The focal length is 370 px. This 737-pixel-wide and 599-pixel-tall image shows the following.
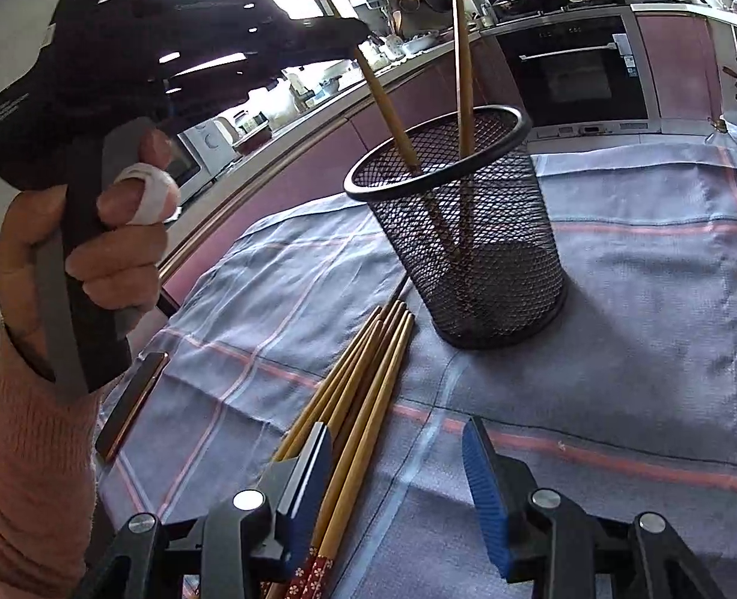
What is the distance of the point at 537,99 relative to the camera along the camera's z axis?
1834mm

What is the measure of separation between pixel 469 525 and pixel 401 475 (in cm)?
4.2

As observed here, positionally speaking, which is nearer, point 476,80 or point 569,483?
point 569,483

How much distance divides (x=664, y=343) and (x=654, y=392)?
0.027 metres

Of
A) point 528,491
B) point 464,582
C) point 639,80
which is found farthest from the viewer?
point 639,80

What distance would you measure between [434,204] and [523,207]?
0.039 meters

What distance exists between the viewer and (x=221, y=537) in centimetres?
5.9

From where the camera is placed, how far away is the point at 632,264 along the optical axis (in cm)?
16.6

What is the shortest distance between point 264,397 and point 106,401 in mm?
361

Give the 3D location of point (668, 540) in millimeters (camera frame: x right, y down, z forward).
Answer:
(63, 49, 46)

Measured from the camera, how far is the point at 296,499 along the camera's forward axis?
0.078 m

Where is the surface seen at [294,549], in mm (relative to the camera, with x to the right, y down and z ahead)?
(-17, 53, 65)

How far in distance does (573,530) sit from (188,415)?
12.05 inches

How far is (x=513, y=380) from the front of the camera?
0.515 feet

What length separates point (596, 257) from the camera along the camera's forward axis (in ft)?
0.603

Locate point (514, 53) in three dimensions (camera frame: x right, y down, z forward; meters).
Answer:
(0.797, -1.459, 1.675)

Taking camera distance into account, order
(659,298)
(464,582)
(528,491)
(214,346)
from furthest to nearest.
(214,346) > (659,298) > (464,582) > (528,491)

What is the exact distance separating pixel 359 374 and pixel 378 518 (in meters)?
0.081

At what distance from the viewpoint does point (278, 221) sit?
0.519 m

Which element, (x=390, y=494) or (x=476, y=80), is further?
(x=476, y=80)

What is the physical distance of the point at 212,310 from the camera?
0.417 m

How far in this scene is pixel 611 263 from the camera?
175mm
